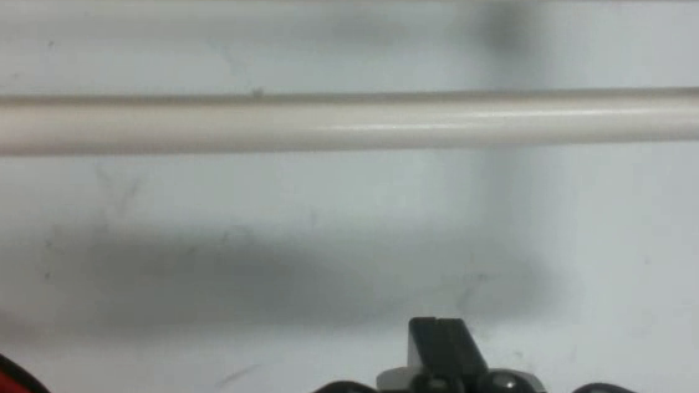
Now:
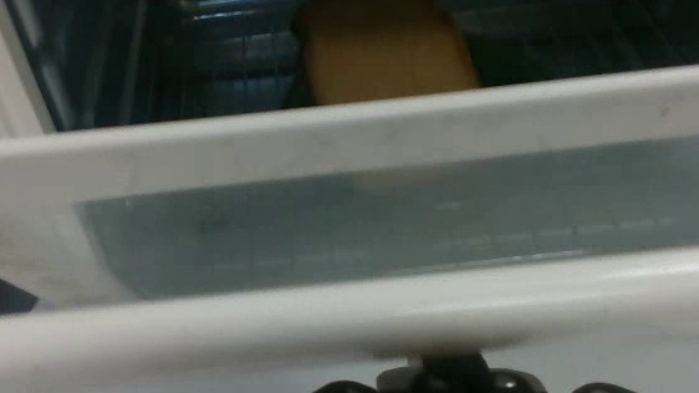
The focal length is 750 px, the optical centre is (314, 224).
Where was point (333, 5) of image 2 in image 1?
out of view
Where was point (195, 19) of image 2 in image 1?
out of view
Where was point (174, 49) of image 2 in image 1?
out of view
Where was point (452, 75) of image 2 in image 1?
out of view
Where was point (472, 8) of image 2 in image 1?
out of view
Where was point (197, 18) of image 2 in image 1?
out of view
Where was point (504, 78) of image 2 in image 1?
out of view
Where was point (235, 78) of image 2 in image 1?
out of view
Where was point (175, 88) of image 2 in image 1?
out of view
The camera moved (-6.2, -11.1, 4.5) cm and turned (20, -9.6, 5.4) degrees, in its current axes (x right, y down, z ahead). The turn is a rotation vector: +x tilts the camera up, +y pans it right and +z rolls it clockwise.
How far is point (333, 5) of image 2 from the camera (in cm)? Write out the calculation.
Same point in image 1: out of view, so can't triangulate
Depth by eye ≈ 45.4 cm
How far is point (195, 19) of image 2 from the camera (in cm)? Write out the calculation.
Same point in image 1: out of view, so can't triangulate
Depth by eye ≈ 64.2 cm
